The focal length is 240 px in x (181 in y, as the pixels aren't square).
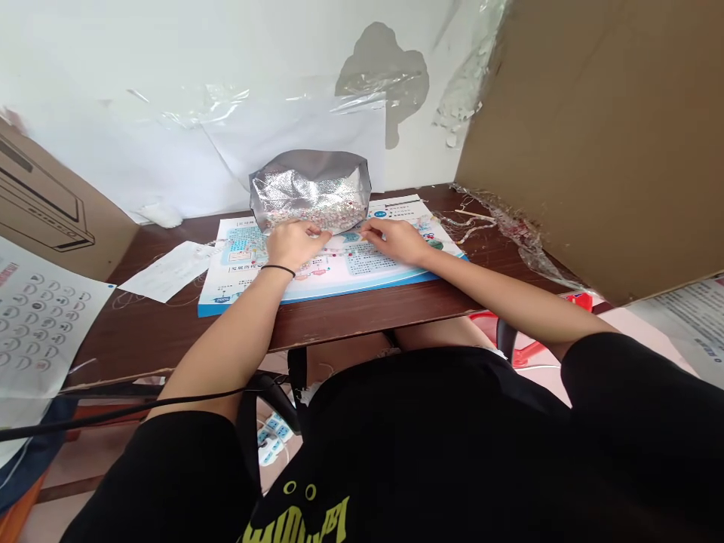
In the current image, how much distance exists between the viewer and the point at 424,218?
465 mm

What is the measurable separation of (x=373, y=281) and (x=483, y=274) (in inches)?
6.04

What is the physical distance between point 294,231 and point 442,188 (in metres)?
0.378

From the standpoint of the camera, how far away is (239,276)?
39.7cm

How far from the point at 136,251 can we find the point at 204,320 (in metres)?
0.287

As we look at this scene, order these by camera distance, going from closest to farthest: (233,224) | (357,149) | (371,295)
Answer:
(371,295), (357,149), (233,224)

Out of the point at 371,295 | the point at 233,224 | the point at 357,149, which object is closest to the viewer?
the point at 371,295

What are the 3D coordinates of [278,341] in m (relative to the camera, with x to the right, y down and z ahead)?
(-0.109, 0.122, 0.317)

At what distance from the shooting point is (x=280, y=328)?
33.0 centimetres

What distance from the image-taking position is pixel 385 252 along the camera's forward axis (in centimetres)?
35.3

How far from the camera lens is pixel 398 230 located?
33.6cm

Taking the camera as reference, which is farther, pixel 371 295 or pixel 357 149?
pixel 357 149

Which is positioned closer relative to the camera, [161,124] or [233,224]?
[161,124]

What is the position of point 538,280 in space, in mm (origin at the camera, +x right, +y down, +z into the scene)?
(264, 18, 353)

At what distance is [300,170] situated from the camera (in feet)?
1.385

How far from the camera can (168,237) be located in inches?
20.46

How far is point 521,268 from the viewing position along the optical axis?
1.213 feet

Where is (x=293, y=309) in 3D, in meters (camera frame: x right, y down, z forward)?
(-0.098, 0.074, 0.351)

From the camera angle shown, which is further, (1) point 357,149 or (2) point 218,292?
(1) point 357,149

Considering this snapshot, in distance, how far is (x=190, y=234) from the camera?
20.29 inches

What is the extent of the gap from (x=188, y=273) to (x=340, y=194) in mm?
331

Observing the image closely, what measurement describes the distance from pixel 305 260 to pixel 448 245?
0.793 ft

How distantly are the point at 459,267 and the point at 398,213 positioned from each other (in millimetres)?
229
